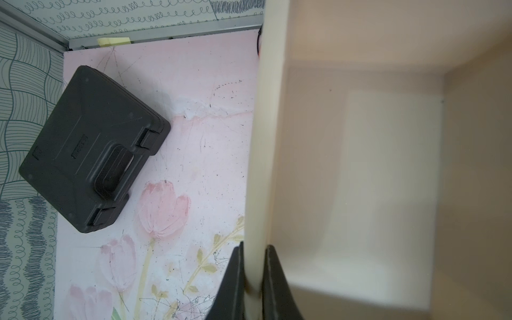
Quick check: width of the black case? Report lengths in inches. Format: JSON
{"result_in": 7.4}
Report the depth value at the black case. Report lengths in inches. Format: JSON
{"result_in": 12.3}
